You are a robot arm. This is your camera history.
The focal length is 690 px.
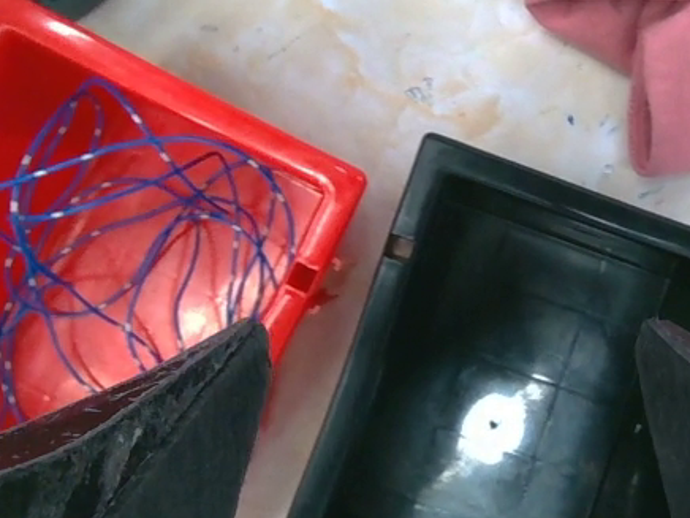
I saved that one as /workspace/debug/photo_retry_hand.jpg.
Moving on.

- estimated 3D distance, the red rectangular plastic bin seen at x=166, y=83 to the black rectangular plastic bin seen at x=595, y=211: 5.1 in
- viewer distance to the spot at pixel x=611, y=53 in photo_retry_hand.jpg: 9.9 in
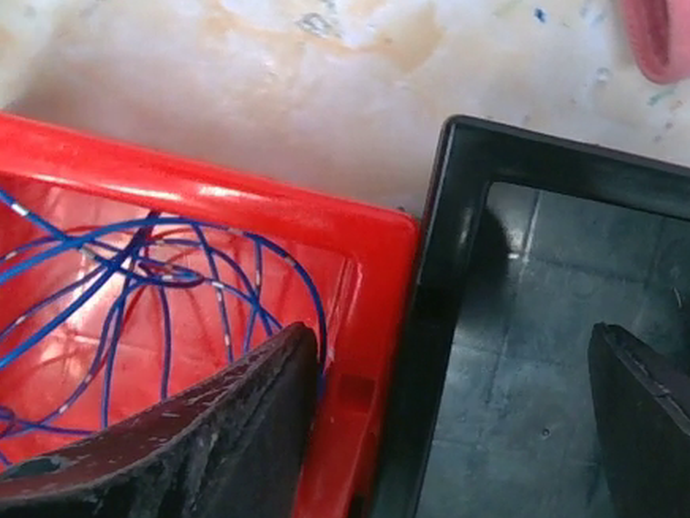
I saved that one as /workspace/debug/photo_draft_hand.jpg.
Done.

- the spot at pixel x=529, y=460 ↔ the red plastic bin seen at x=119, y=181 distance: 6.1 in
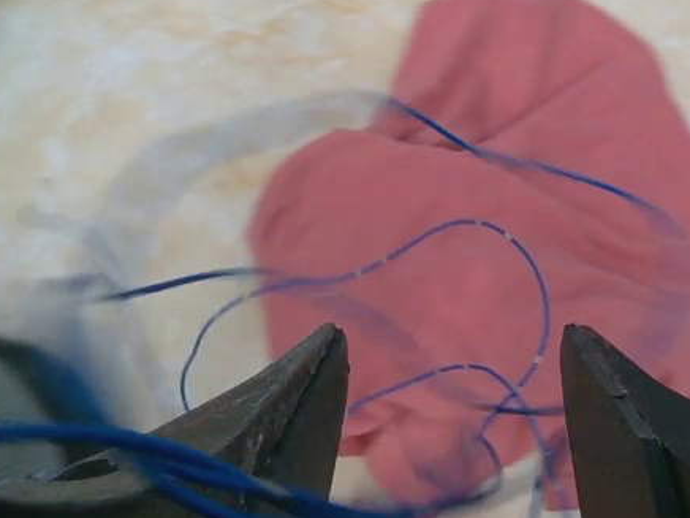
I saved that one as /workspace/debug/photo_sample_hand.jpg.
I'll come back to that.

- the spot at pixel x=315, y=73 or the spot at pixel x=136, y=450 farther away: the spot at pixel x=315, y=73
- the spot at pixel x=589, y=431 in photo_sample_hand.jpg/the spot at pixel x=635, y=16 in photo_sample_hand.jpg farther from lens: the spot at pixel x=635, y=16 in photo_sample_hand.jpg
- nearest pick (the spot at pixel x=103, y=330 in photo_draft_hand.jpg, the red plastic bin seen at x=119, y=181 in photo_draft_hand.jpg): the red plastic bin seen at x=119, y=181 in photo_draft_hand.jpg
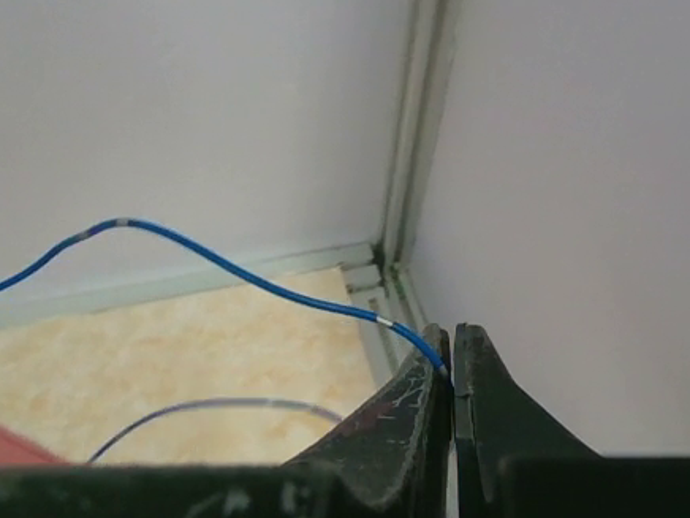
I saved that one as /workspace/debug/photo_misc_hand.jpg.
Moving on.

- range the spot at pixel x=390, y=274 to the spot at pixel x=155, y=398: 10.3 in
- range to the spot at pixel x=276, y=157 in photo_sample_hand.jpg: 17.0 in
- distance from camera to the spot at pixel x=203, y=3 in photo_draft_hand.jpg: 7.6 in
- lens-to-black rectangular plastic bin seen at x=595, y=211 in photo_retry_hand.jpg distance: 7.7 in
